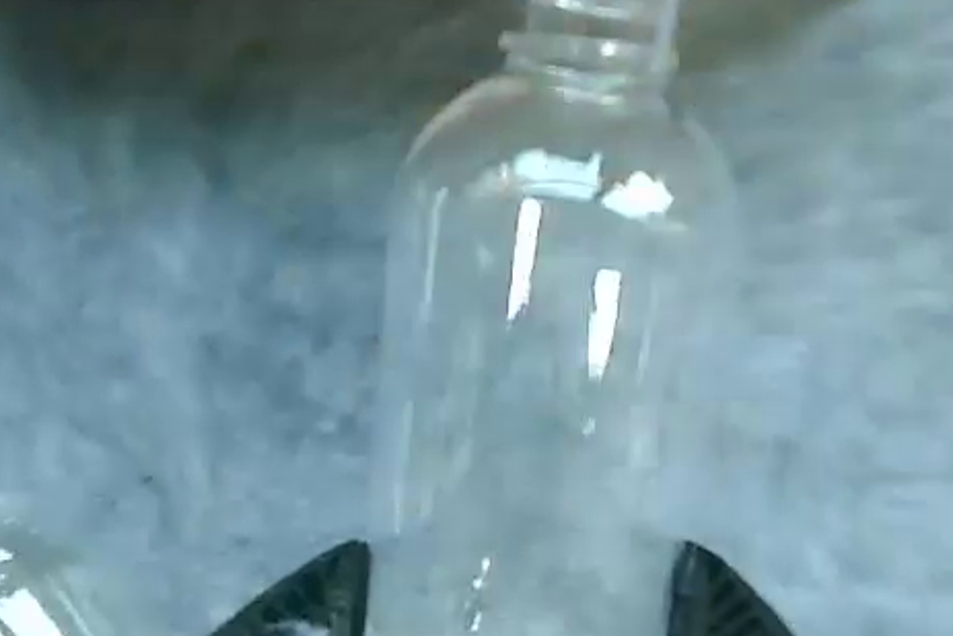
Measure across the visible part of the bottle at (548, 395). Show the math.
Real size ≈ 5.2 cm
Endpoints: (381, 367), (679, 417)
Size in the image = √((679 - 381)² + (417 - 367)²) = 302 px
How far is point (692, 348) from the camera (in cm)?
15.7
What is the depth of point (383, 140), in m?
0.155
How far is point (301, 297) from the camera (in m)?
0.159
